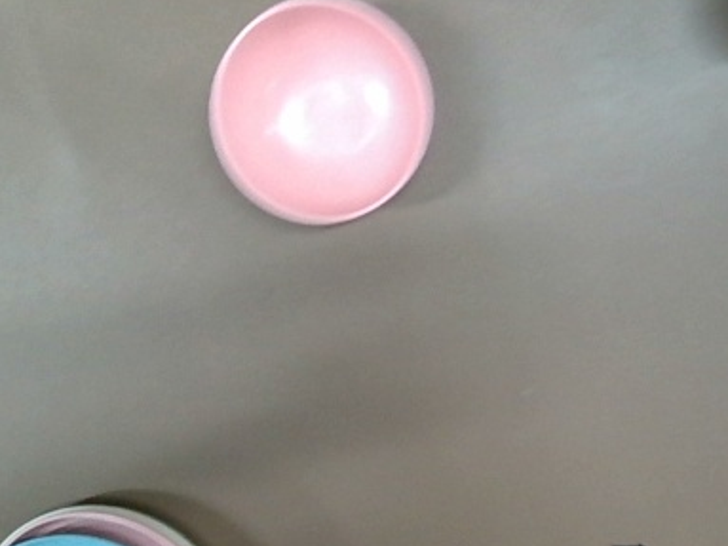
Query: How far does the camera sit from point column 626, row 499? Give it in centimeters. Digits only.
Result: 50.9
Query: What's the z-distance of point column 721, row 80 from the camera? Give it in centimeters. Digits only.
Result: 46.9
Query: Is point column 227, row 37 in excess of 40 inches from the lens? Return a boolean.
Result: False
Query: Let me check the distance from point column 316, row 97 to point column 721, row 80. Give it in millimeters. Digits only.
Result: 271
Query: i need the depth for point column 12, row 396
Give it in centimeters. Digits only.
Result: 58.0
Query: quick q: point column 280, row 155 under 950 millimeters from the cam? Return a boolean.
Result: True
